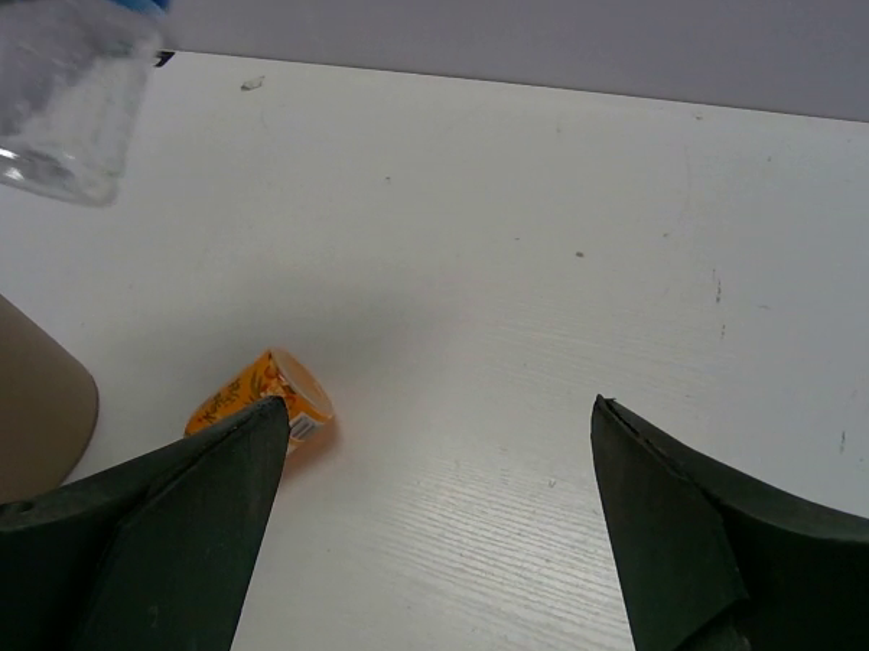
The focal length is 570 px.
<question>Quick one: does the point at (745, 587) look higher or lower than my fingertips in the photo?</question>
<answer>lower</answer>
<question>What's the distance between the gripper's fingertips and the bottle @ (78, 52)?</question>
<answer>0.226 m</answer>
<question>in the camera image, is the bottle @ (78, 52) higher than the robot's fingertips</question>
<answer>yes</answer>
